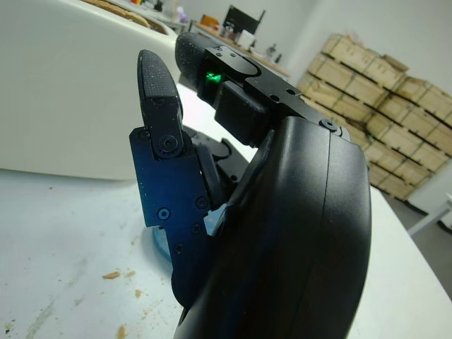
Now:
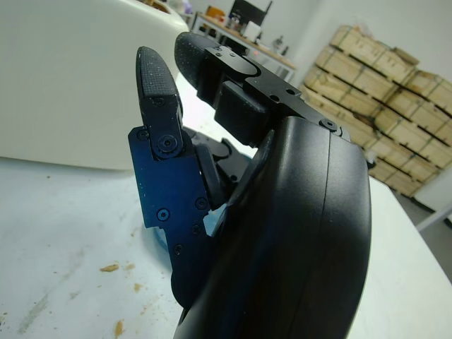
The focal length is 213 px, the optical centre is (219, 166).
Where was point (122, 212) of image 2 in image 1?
[122, 221]
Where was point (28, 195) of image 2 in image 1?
[32, 206]
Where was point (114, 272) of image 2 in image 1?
[116, 279]
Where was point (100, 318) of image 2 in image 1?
[103, 324]
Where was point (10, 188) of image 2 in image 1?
[15, 199]
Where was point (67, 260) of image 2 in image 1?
[71, 269]
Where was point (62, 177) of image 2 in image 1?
[64, 188]
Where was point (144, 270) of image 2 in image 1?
[144, 276]
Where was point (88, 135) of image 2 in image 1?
[90, 148]
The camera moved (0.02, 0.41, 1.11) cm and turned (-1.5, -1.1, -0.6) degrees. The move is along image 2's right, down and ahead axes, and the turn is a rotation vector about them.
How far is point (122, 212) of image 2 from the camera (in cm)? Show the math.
Match in image 1: (122, 221)
Lens distortion: small
Corrected for the turn = (122, 221) rotated by (1.5, 1.1, 0.6) degrees = (127, 214)
Shift in x = 127 - 122 = 5 px, too small to triangulate
Depth by eye ≈ 20.4 cm
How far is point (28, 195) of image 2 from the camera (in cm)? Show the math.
Match in image 1: (32, 206)
Lens distortion: small
Corrected for the turn = (32, 206) rotated by (1.5, 1.1, 0.6) degrees = (40, 198)
Shift in x = 40 - 28 = 12 px
Pixels from centre = 40 - 219 = -179 px
Depth = (focal length * move right - pixels from centre * move ahead) / shift = (213 * 0.02 - (-179) * 1.11) / 12 = (4.26 - (-198.69)) / 12 = 202.95 / 12 = 16.9 cm
